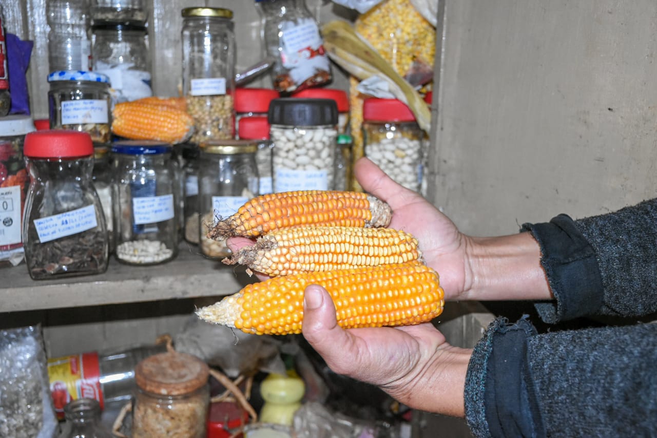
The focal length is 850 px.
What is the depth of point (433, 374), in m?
0.754
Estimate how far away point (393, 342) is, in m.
0.744
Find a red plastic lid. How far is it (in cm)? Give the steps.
Pixel: (58, 144)
Edges: (23, 145), (93, 143)
Size in the image = sqrt((93 - 23)^2 + (145 - 143)^2) = 70 px
Actual size ≈ 6.8 cm
Depth = focal length * actual size / size in the image = 850 * 6.8 / 70 = 82.6 cm
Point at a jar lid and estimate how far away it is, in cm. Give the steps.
Pixel: (171, 374)
Edges: (135, 375), (209, 372)
Size in the image = sqrt((209 - 135)^2 + (375 - 372)^2) = 74 px
Actual size ≈ 8.4 cm
Depth = focal length * actual size / size in the image = 850 * 8.4 / 74 = 96.5 cm
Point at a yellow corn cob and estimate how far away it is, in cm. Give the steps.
Pixel: (346, 294)
Edges: (196, 311), (441, 290)
Size in the image = sqrt((441 - 196)^2 + (311 - 290)^2) = 246 px
Actual size ≈ 21.0 cm
Depth = focal length * actual size / size in the image = 850 * 21.0 / 246 = 72.6 cm
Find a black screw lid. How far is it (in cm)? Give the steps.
Pixel: (303, 112)
Edges: (269, 112), (337, 112)
Size in the image = 337 - 269 = 68 px
Actual size ≈ 7.6 cm
Depth = focal length * actual size / size in the image = 850 * 7.6 / 68 = 95.0 cm
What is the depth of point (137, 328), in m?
1.147
